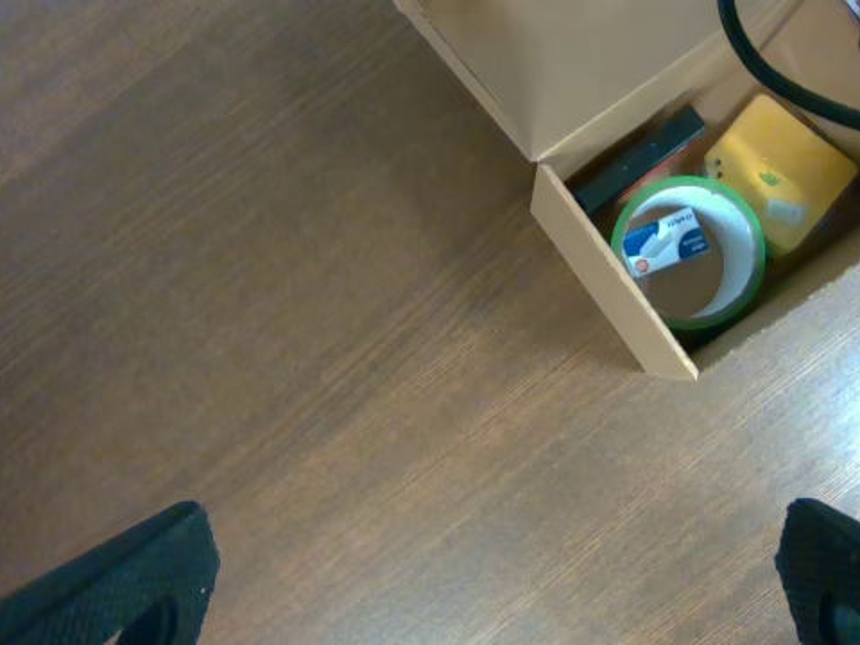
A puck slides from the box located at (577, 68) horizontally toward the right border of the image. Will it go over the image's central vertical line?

No.

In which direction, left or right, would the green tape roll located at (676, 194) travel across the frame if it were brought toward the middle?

Left.

